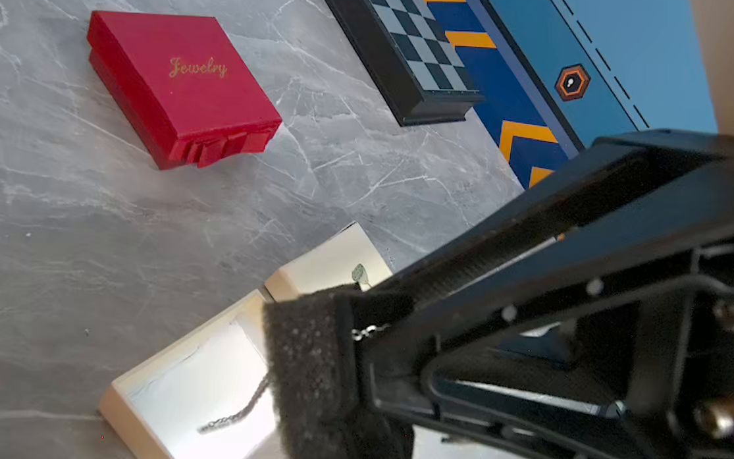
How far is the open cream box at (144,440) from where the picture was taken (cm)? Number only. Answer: 18.3
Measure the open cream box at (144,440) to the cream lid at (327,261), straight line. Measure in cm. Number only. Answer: 14.9
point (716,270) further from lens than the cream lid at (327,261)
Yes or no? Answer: No
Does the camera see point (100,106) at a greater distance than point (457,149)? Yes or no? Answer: No
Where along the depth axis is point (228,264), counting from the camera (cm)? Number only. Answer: 27.9
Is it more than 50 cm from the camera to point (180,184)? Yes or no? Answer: No
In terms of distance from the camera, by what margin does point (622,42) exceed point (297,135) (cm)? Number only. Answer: 22.7
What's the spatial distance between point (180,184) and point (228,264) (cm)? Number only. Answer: 5.7
